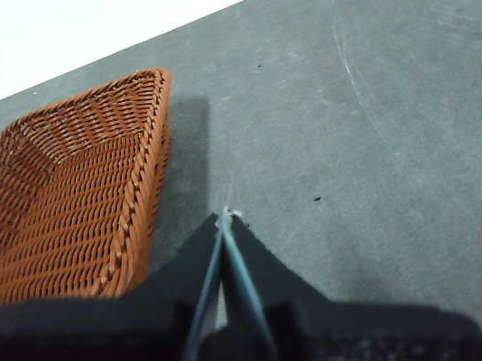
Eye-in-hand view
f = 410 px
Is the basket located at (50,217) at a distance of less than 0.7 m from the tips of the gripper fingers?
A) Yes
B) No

A

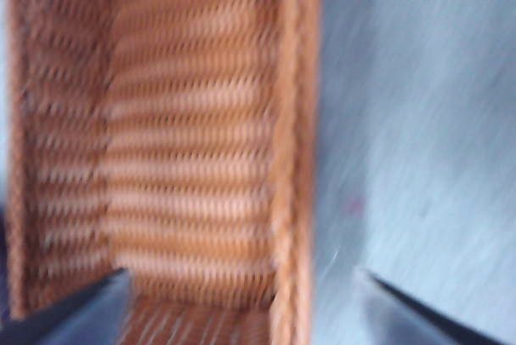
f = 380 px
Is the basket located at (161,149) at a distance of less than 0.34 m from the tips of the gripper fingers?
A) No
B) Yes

B

